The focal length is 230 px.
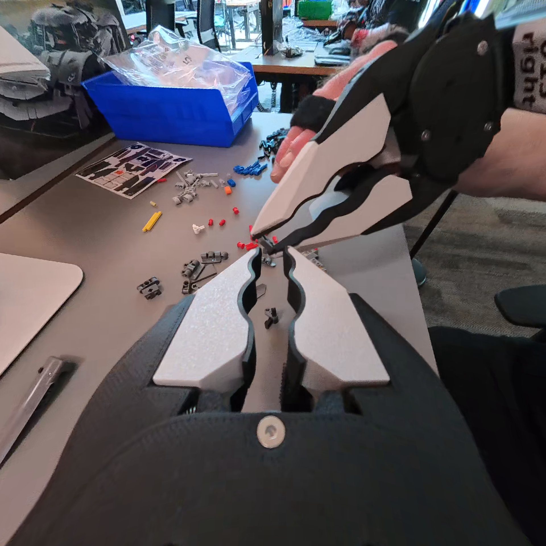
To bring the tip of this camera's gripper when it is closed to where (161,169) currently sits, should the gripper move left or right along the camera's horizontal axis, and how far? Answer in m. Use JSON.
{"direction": "left", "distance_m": 0.206}

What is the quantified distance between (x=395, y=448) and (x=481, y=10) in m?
4.653

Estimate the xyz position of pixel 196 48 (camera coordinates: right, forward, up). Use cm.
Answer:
(-16.6, 49.5, 48.4)

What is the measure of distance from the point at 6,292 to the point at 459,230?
188.7cm

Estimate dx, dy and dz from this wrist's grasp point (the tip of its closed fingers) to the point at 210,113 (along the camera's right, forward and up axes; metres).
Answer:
(-0.118, 0.276, 0.283)

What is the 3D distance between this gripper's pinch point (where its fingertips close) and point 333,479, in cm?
12.2

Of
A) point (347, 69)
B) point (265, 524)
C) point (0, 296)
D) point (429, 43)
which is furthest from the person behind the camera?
point (0, 296)

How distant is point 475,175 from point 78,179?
59.5cm

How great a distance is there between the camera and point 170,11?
176.7cm

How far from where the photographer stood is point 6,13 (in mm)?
351

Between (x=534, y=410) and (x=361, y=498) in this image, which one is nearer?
(x=361, y=498)

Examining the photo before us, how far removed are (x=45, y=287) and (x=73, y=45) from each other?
0.492 m

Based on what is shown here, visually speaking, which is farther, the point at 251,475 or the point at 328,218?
the point at 328,218

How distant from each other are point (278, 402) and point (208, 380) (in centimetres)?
15.1

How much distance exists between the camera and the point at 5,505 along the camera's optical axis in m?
0.155

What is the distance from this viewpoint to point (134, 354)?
0.230 ft

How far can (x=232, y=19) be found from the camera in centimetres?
419.4

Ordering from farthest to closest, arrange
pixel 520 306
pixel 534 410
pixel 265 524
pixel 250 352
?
1. pixel 520 306
2. pixel 534 410
3. pixel 250 352
4. pixel 265 524

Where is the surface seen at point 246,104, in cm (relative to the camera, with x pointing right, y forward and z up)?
(-5.9, 50.7, 37.3)

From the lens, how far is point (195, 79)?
470mm

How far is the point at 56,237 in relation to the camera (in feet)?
1.049

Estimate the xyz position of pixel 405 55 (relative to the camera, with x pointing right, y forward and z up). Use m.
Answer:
(0.066, 0.114, 0.108)

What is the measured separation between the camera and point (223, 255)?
0.938 ft

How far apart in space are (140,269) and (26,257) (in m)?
0.159

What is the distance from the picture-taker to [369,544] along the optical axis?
3.6cm

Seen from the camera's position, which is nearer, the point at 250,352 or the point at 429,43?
the point at 250,352

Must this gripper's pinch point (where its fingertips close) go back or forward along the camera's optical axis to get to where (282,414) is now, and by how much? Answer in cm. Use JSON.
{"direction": "back", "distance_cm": 10.0}
